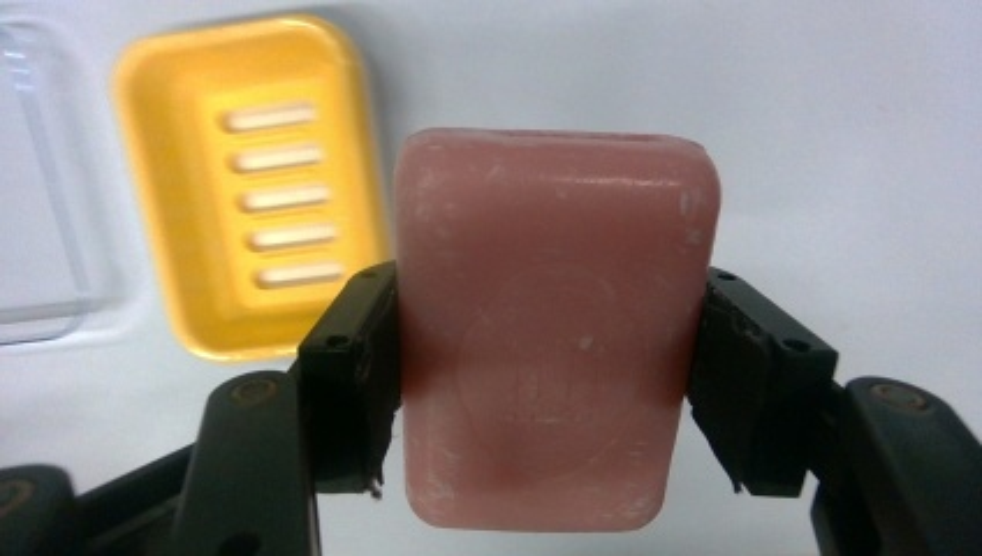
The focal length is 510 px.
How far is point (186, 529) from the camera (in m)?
0.045
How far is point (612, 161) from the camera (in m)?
0.069
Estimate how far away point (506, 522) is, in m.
0.085
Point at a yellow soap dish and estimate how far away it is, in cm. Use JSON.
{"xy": [244, 98], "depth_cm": 21.1}
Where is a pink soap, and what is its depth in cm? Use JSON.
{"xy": [557, 223], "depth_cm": 6.8}
